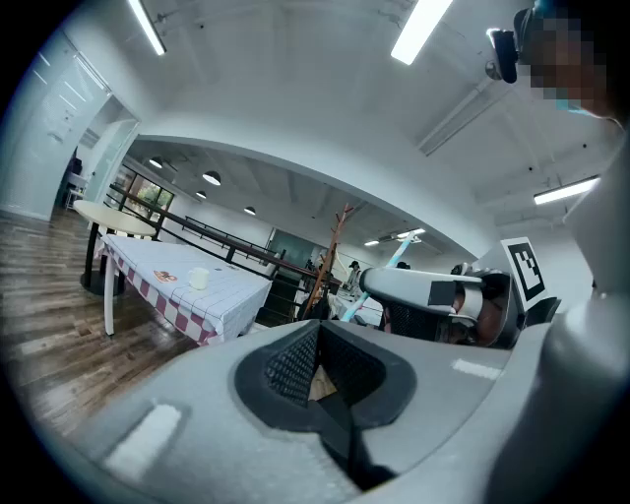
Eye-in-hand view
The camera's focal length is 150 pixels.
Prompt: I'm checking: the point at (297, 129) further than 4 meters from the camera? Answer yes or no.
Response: no

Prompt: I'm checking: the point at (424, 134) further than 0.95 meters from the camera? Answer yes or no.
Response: yes

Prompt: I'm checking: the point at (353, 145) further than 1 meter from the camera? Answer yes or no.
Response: yes

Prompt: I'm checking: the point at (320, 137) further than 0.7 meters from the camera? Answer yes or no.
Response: yes

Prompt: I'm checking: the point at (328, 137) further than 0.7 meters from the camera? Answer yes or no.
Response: yes

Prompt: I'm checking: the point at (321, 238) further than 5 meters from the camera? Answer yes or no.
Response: yes

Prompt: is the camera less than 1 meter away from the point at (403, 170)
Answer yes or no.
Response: no

